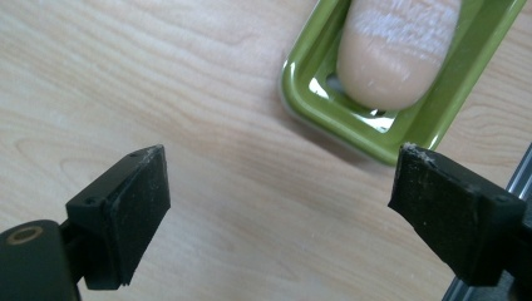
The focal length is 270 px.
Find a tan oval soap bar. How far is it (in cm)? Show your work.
Position in the image: (398, 34)
Opposite edges: (339, 55), (444, 55)
Size in pixels = 444 - 339 = 105 px
Real size ~ 5.4 cm
Distance = focal length * real size / size in pixels = 270 * 5.4 / 105 = 13.9 cm
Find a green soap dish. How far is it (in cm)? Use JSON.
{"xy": [374, 131], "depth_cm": 15.8}
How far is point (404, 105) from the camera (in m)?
0.146
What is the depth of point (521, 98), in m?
0.181
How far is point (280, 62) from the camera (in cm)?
17.2
